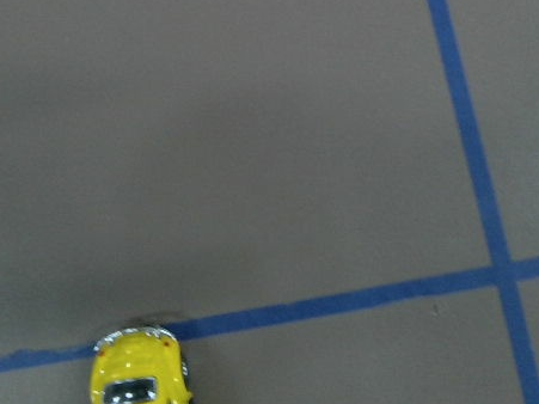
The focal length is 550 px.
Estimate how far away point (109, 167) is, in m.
0.307
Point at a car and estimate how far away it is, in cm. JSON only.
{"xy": [140, 373], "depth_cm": 27.3}
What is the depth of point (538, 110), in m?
0.302
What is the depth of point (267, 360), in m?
0.291
